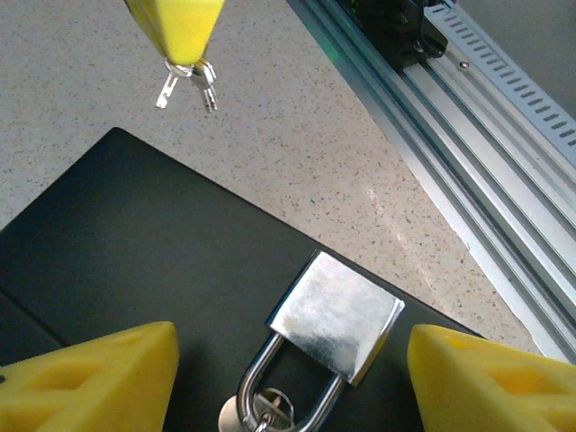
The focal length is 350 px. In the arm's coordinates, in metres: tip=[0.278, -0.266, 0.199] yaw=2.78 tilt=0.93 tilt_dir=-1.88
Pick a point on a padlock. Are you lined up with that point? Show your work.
Padlock: pixel (335, 317)
Where the gripper would land if lowered vertically: (292, 344)
Gap right in the picture ≈ 0.011 m
Gap up in the picture ≈ 0.006 m
Picture right, in the arm's axes = (cos(yaw), sin(yaw)) = (cos(2.78), sin(2.78)) = (-0.935, 0.354)
Picture up, in the arm's axes = (-sin(yaw), cos(yaw)) = (-0.354, -0.935)
Move = gap right × picture right + gap up × picture up = 0.011 × (-0.935, 0.354) + 0.006 × (-0.354, -0.935) = (-0.012, -0.002) m
New position = tip + move = (0.278, -0.266) + (-0.012, -0.002) = (0.266, -0.268) m
Length of the move = √((-0.012)² + (-0.002)²) = 0.012 m
Lined up (within 0.02 m)? 0.012 < 0.02, so yes
